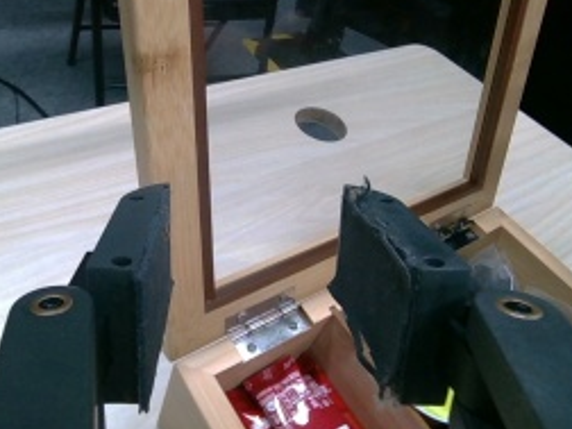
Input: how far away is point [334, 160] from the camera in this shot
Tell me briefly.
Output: Close to 226mm.
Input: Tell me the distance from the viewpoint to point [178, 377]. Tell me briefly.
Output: Around 197mm.
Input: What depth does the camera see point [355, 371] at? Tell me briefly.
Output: About 235mm from the camera.
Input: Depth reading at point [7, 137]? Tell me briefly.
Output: About 345mm from the camera.
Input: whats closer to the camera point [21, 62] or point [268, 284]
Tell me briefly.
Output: It looks like point [268, 284] is nearer.
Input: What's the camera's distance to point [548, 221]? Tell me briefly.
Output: I'd estimate 455mm.
